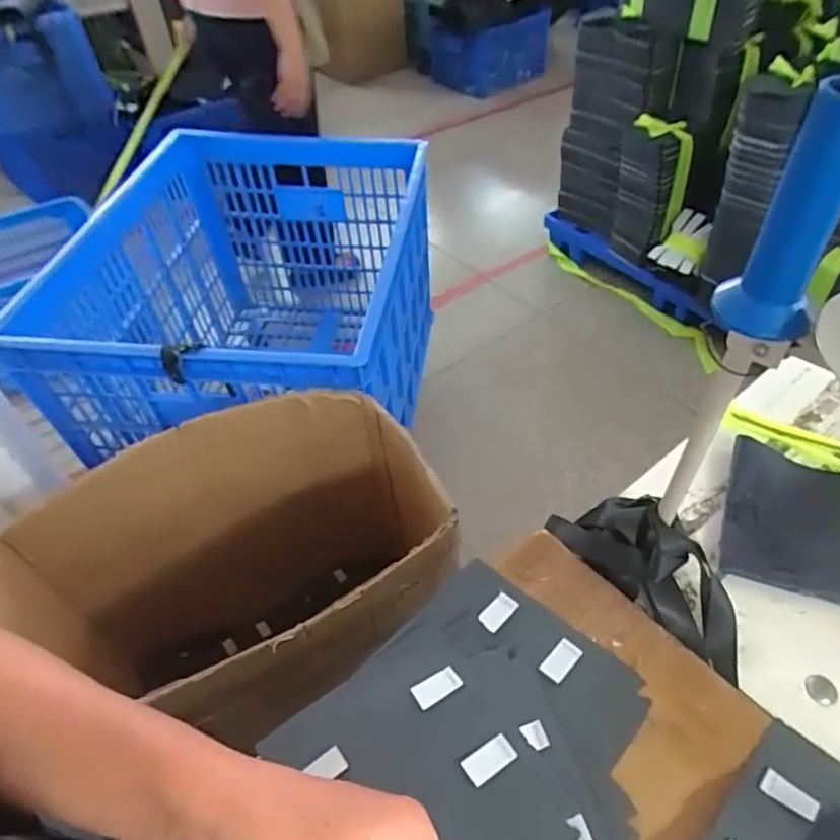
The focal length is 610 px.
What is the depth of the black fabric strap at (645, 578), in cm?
54.9
